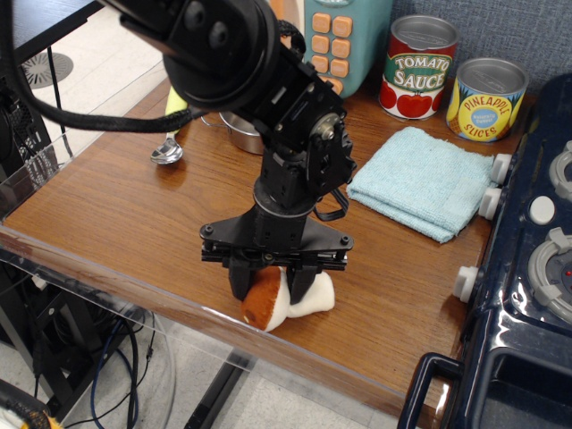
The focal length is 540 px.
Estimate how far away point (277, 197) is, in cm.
31.7
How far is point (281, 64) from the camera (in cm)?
22.6
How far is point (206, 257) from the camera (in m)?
0.372
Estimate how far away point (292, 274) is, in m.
0.399
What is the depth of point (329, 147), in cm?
28.0
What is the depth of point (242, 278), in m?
0.374
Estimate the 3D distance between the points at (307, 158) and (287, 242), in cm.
8.6
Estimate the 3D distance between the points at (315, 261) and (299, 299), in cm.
4.2
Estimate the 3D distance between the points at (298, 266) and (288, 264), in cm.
0.9
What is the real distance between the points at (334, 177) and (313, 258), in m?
0.082
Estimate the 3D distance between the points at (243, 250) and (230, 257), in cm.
1.0
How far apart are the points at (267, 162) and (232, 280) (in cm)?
10.4
